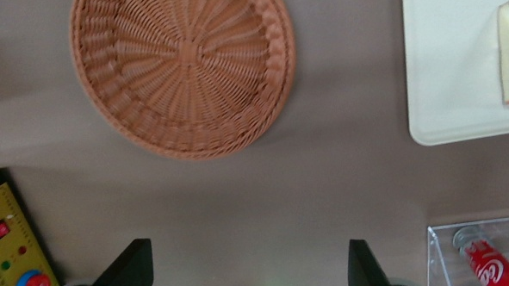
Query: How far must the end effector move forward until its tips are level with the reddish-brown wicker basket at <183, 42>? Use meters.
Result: around 0.328 m
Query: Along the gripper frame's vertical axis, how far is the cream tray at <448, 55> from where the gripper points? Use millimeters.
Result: 115 mm up
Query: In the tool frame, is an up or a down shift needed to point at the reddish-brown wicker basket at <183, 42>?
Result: up
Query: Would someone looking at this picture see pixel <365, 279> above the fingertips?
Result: no
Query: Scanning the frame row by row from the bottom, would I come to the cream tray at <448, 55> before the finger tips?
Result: no
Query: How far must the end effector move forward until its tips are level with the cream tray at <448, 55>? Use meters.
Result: around 0.327 m
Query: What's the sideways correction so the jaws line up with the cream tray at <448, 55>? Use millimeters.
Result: 254 mm to the right
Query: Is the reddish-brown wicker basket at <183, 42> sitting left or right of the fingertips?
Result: left
